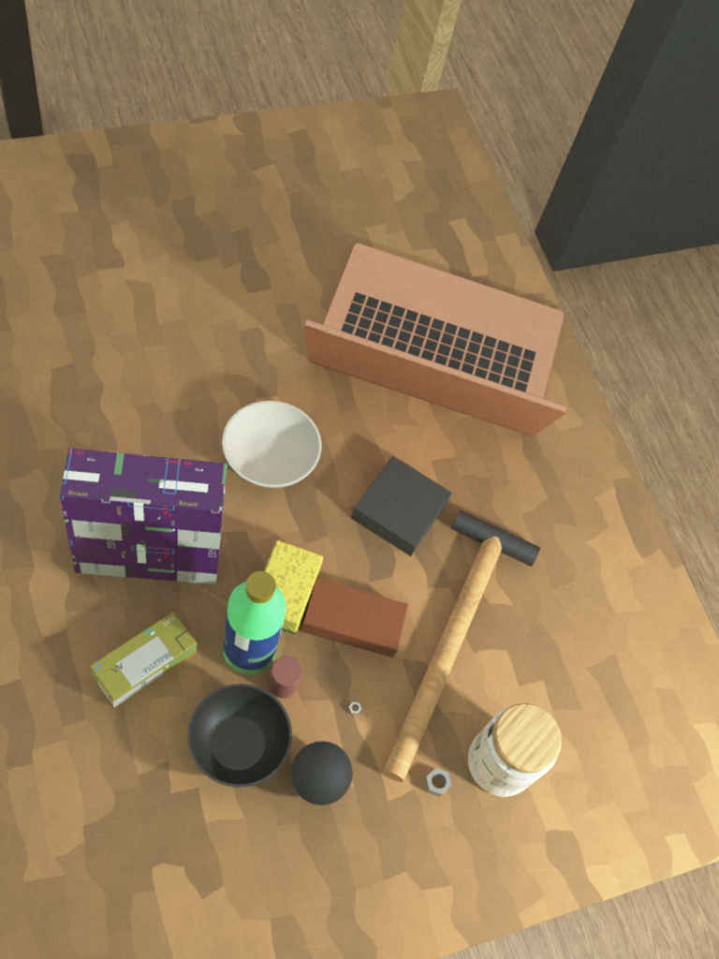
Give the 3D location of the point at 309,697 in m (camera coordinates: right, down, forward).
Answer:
(-0.057, 0.248, 1.240)

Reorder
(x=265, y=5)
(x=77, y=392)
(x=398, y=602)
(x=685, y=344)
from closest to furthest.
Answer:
1. (x=398, y=602)
2. (x=77, y=392)
3. (x=685, y=344)
4. (x=265, y=5)

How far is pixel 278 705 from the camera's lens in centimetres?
119.1

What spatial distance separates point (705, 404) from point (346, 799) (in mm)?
1526

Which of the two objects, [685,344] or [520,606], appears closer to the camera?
[520,606]

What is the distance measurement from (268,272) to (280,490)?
1.117ft

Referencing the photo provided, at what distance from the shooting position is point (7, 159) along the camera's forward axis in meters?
1.541

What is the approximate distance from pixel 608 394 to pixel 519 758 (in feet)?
4.549

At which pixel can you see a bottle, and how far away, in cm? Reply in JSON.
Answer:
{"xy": [254, 624], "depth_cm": 111.8}

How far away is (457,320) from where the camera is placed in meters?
1.511

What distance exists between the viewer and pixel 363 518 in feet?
4.381

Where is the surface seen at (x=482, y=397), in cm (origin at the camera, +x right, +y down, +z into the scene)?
(14.9, -9.9, 131.9)

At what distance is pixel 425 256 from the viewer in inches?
61.94

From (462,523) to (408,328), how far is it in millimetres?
304

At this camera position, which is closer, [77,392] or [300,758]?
[300,758]

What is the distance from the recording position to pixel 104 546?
47.26 inches

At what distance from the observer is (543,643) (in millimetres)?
1315

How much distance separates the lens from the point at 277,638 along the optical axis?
3.875ft

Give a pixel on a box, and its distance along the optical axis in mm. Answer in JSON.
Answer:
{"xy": [143, 515], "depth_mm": 1130}
